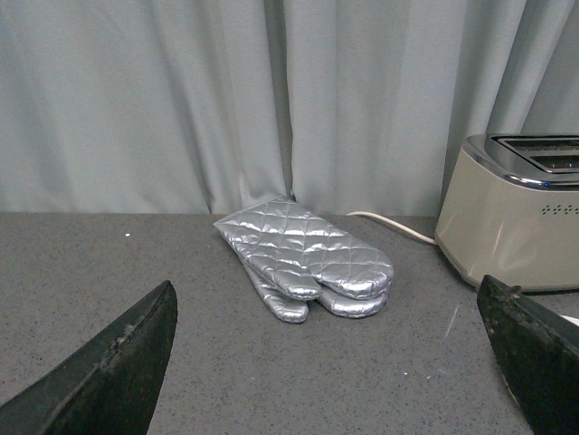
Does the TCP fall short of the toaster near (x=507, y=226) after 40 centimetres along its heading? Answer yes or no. No
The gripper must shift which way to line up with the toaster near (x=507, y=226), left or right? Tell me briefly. Right, no doubt.
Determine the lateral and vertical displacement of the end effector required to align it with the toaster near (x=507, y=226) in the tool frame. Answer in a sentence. Move 25.8 centimetres to the right and 15.6 centimetres down.
